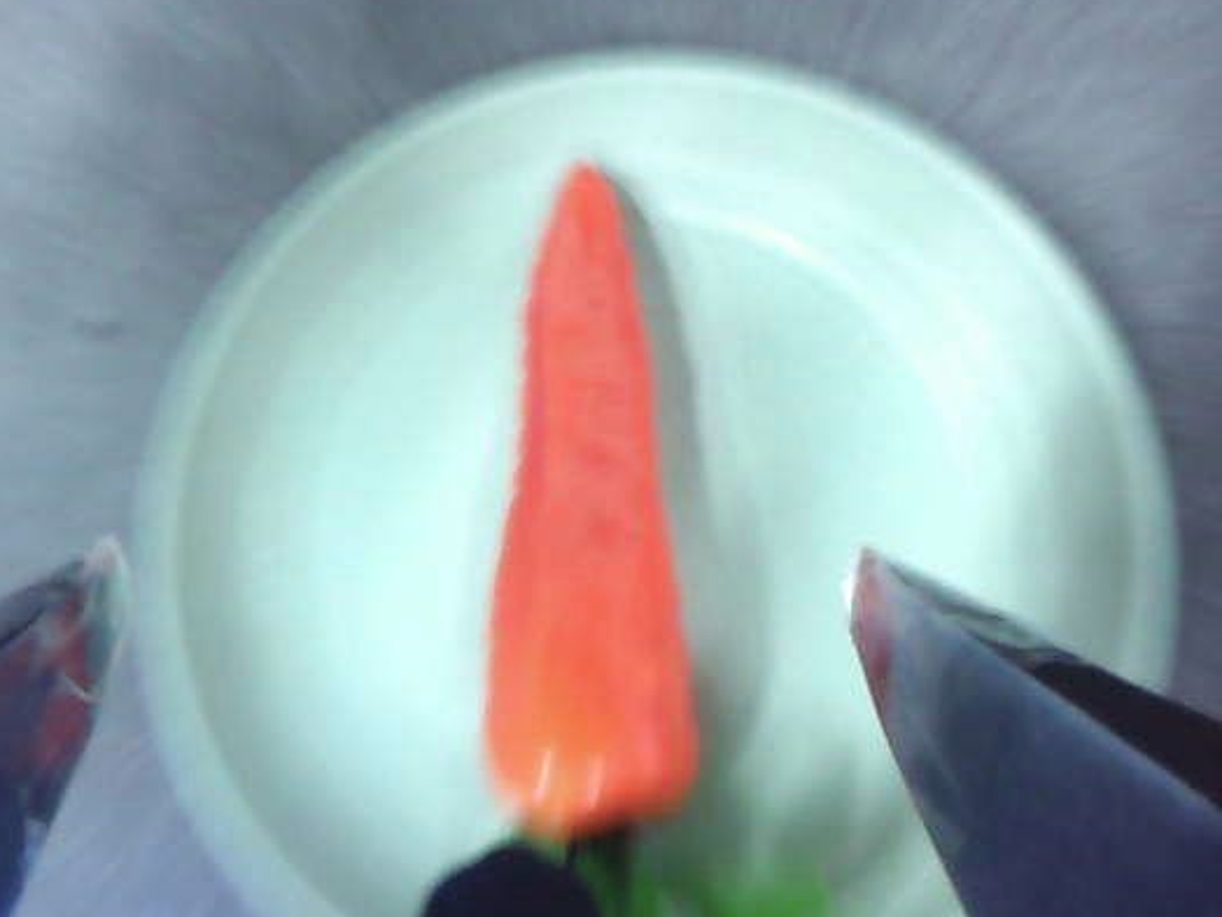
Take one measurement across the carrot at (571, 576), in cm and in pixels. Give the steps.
Actual size ≈ 11.2 cm
Endpoints: (533, 266), (602, 829)
Size in the image = √((602 − 533)² + (829 − 266)²) = 567 px
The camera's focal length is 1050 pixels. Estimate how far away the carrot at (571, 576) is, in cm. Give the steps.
Depth = focal length × actual size / size in the image = 1050 × 11.2 / 567 = 20.7 cm
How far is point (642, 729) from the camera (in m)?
0.184
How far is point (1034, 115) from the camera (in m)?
0.228
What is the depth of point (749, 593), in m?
0.219
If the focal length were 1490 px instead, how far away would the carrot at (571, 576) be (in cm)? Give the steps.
Depth = focal length × actual size / size in the image = 1490 × 11.2 / 567 = 29.4 cm
